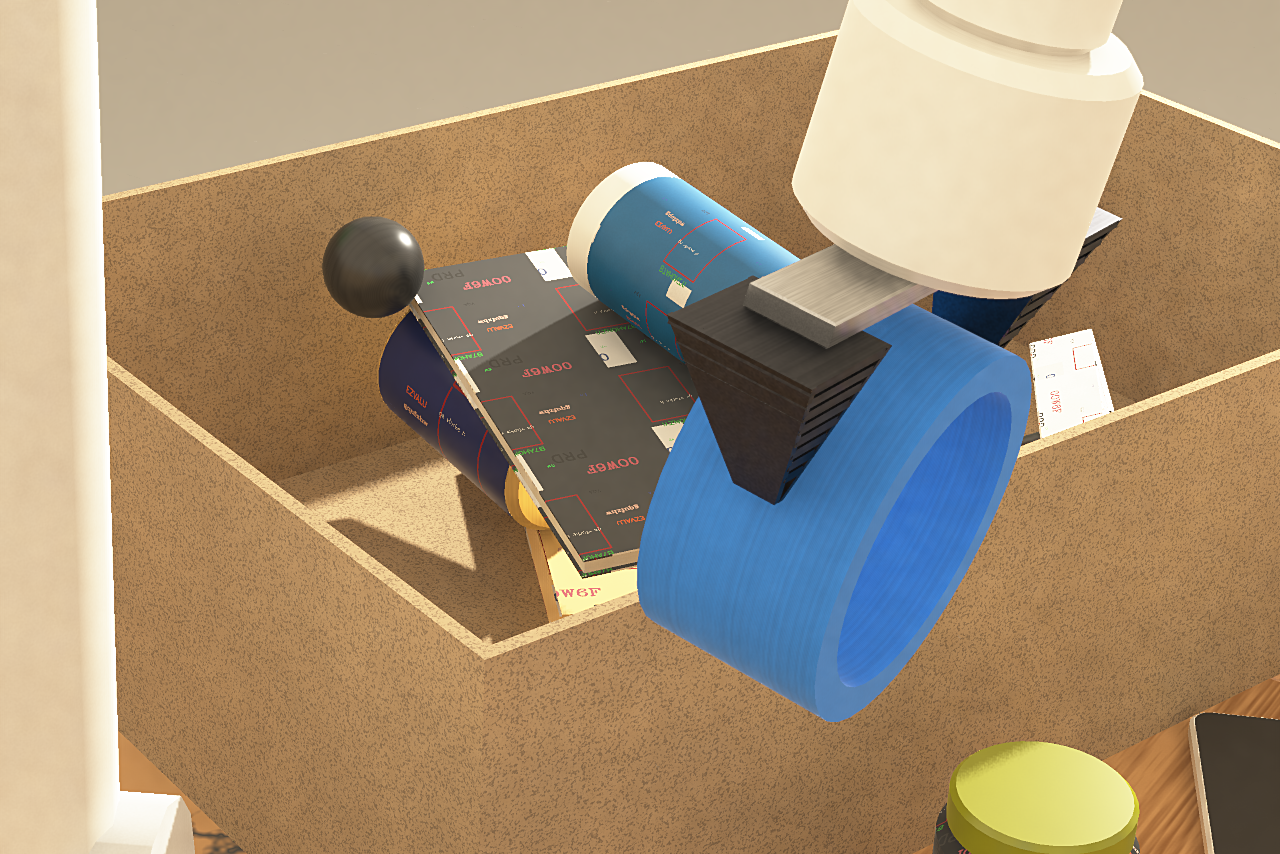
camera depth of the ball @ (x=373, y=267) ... 114.7cm
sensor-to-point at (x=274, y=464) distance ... 124.8cm
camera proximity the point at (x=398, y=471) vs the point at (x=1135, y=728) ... the point at (x=1135, y=728)
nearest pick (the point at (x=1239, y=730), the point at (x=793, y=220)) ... the point at (x=1239, y=730)
